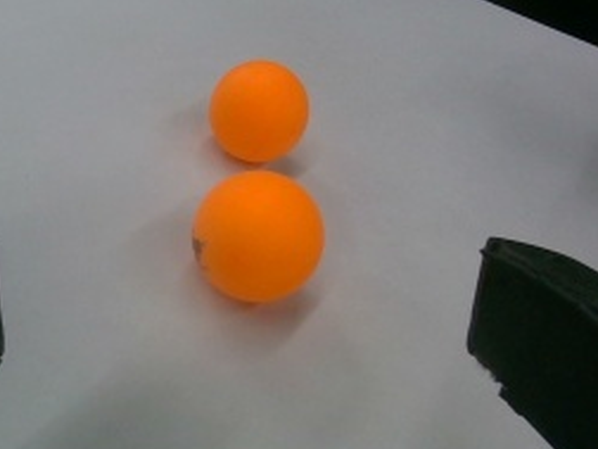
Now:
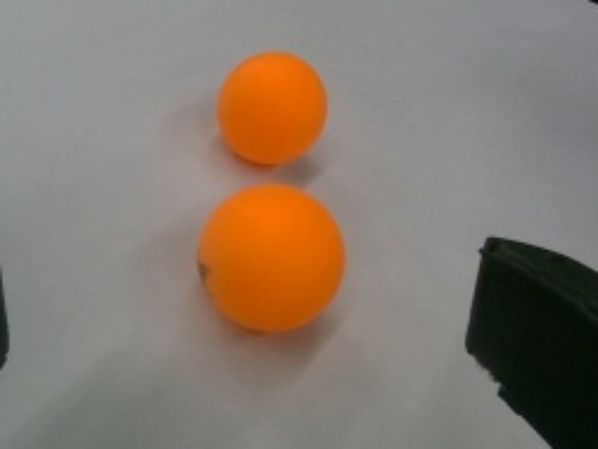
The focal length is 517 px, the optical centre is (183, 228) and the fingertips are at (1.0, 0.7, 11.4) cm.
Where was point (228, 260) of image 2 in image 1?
[220, 236]
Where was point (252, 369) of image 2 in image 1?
[243, 340]
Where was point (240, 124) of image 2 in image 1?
[230, 125]
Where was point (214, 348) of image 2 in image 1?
[208, 320]
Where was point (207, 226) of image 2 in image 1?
[201, 208]
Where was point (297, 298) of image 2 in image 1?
[283, 271]
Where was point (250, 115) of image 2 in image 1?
[239, 117]
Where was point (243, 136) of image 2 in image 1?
[232, 136]
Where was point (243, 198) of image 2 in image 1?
[234, 183]
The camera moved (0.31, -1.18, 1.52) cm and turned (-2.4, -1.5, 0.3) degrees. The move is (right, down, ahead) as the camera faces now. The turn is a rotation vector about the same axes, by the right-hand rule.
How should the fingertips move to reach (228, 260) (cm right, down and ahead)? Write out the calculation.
Same point in image 1: (220, 236)
Lens distortion: small
Corrected for the turn = (220, 236) rotated by (2.4, 1.5, -0.3) degrees = (234, 214)
Shift in y = 214 - 260 = -46 px
Pixels from centre = 214 - 228 = -14 px
Depth = (focal length × move down - pixels from centre × move ahead) / shift = (517 × (-1.18) - (-14) × 1.52) / (-46) = (-610.06 - (-21.28)) / (-46) = -588.78 / (-46) = 12.8 cm
Right of the camera = (x - centre x) × depth / focal length = (228 - 183) × 12.8 / 517 = 1.1 cm
Down from the camera = (y - centre y) × depth / focal length = (260 - 228) × 12.8 / 517 = 0.8 cm
From the fingertips = (right, down, depth) - fingertips = (1.1, 0.8, 12.8) - (1.0, 0.7, 11.4) = (0.1, 0.1, 1.4) cm
Between the fingers? maybe
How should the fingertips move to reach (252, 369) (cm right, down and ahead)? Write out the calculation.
Same point in image 1: (243, 340)
Lens distortion: small
Corrected for the turn = (243, 340) rotated by (2.4, 1.5, -0.3) degrees = (257, 318)
Shift in y = 318 - 369 = -51 px
Pixels from centre = 318 - 228 = 90 px
Depth = (focal length × move down - pixels from centre × move ahead) / shift = (517 × (-1.18) - 90 × 1.52) / (-51) = (-610.06 - 136.8) / (-51) = -746.86 / (-51) = 14.6 cm
Right of the camera = (x - centre x) × depth / focal length = (252 - 183) × 14.6 / 517 = 1.9 cm
Down from the camera = (y - centre y) × depth / focal length = (369 - 228) × 14.6 / 517 = 4.0 cm
From the fingertips = (right, down, depth) - fingertips = (1.9, 4.0, 14.6) - (1.0, 0.7, 11.4) = (0.9, 3.3, 3.2) cm
Between the fingers? no
